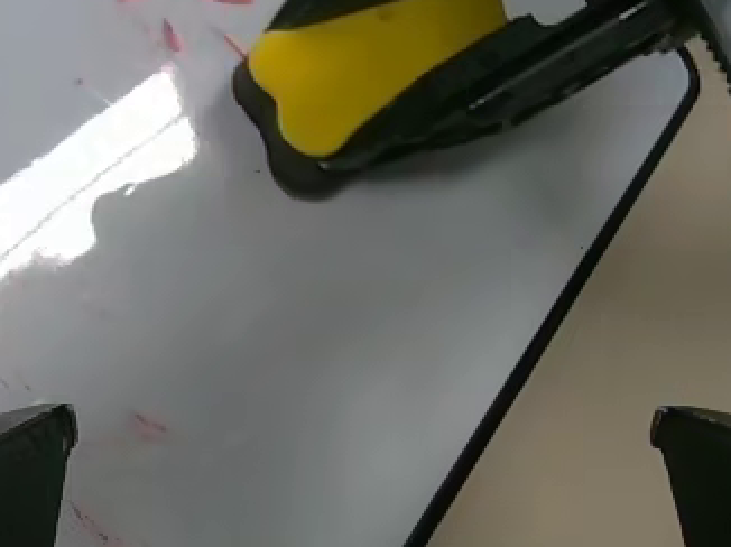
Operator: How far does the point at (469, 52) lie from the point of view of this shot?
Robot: 0.184 m.
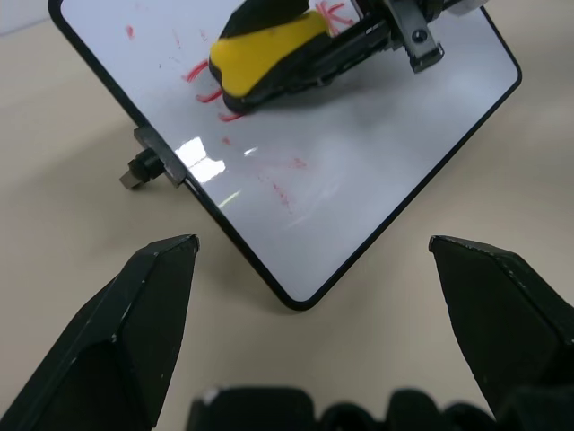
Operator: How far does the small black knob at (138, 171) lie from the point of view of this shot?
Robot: 0.165 m.
